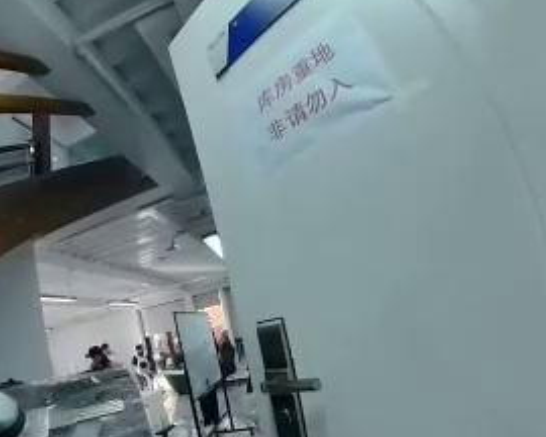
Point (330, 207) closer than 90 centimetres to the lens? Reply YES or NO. YES
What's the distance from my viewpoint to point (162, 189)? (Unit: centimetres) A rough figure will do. Approximately 239 centimetres
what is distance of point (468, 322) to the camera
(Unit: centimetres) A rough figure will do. Approximately 40 centimetres
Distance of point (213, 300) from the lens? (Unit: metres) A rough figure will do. Approximately 5.10 metres
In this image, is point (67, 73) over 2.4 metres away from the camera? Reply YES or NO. NO
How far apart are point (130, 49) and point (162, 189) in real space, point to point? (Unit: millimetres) Approximately 1148 millimetres
